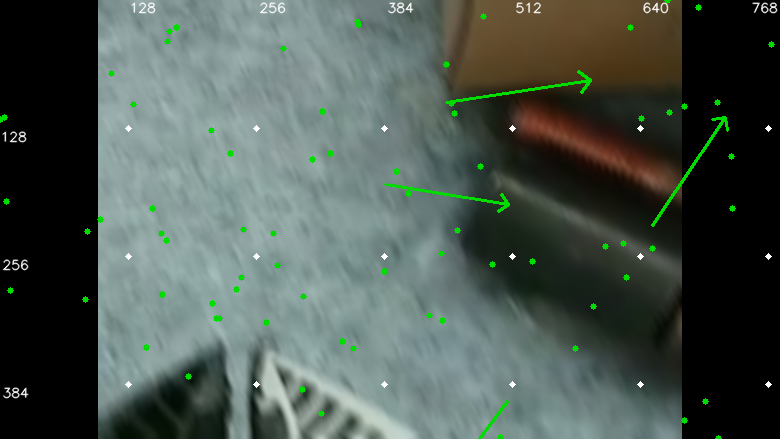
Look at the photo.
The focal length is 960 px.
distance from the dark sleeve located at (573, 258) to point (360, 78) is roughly 5.4 centimetres
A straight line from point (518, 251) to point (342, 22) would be 5.9 centimetres long.
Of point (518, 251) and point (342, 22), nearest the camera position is point (518, 251).
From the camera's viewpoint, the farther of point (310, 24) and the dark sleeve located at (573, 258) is point (310, 24).
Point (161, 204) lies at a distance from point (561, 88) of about 7.6 centimetres.
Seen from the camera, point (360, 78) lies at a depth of 18.4 centimetres.
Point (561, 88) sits 18.0 centimetres from the camera.
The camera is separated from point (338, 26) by 18.7 centimetres.
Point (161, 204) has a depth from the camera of 17.4 centimetres.
